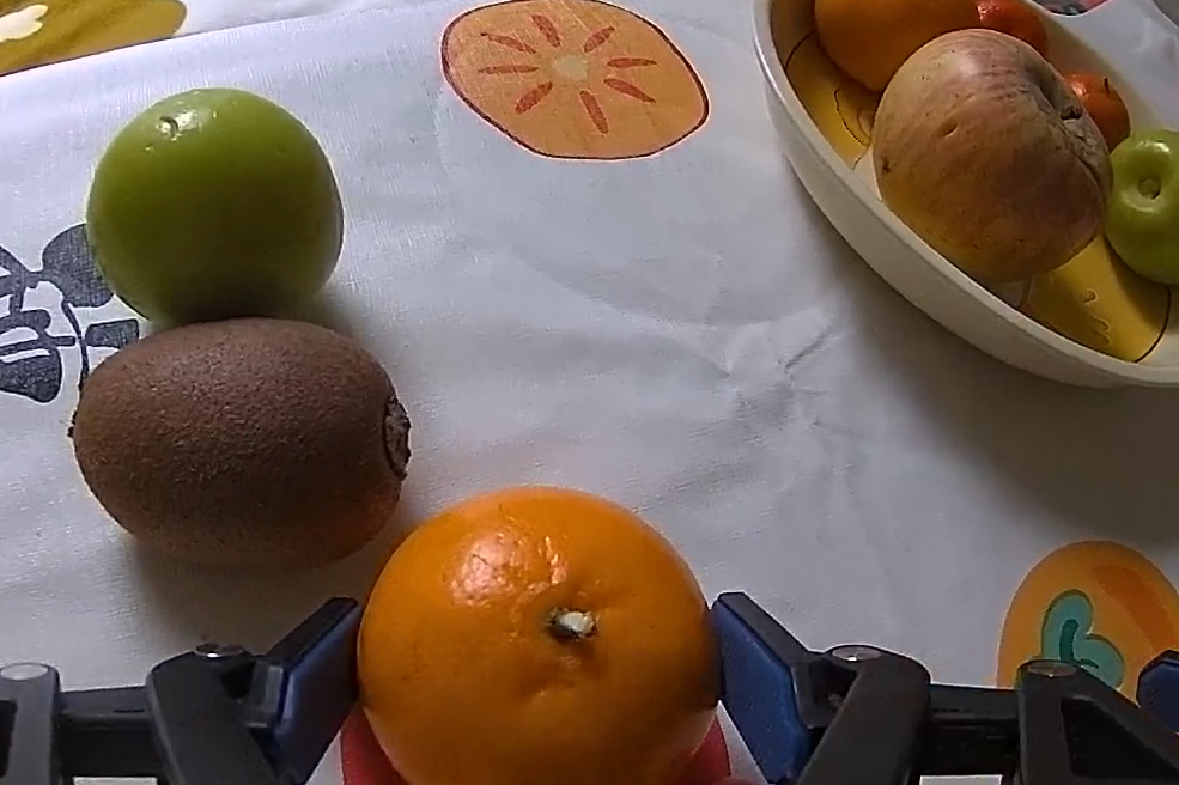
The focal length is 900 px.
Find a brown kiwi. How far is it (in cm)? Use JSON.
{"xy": [251, 444], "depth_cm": 15.3}
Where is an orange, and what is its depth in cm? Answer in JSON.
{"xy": [538, 667], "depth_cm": 12.0}
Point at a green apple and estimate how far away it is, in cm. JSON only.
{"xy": [1176, 201], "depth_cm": 23.5}
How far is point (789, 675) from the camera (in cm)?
10.7
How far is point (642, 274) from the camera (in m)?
0.229
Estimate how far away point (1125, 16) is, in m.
0.372
